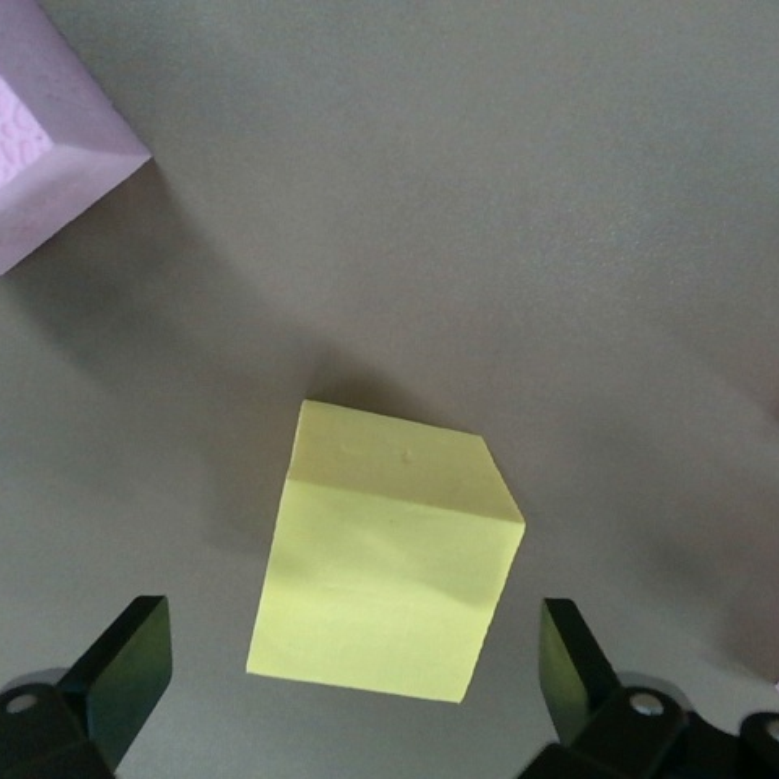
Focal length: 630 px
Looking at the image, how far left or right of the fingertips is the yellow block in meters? right: 0.009
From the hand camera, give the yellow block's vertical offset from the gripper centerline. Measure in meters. up: 0.025
